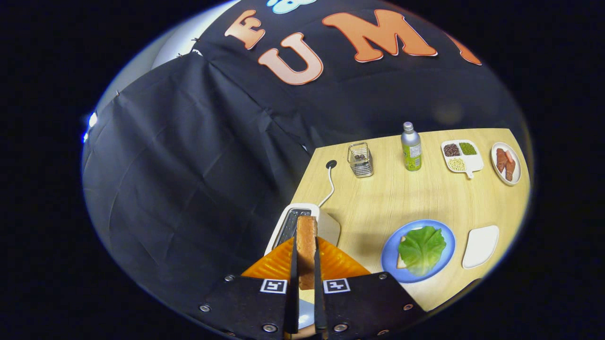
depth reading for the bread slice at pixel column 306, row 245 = 11.7 centimeters
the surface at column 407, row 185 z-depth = 43.2 centimeters
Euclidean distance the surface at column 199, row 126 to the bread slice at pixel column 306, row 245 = 91.5 centimeters
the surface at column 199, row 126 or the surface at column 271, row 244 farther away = The surface at column 199, row 126
